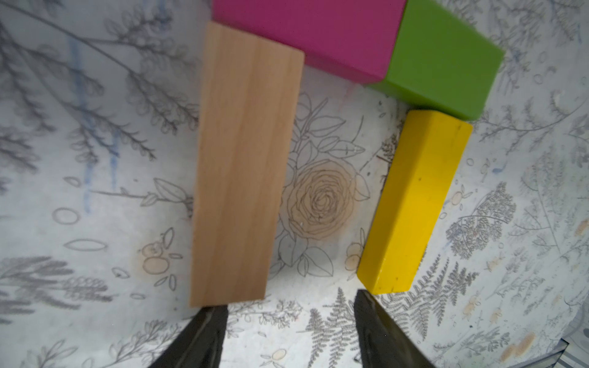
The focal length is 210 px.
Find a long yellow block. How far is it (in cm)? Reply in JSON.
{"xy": [434, 134], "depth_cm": 9.4}
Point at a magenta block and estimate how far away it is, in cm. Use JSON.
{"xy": [344, 32], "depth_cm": 6.8}
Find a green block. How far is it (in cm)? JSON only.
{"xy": [444, 64], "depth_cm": 8.5}
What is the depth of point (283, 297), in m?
0.110
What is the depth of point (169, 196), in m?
0.077
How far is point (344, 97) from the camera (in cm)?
8.9
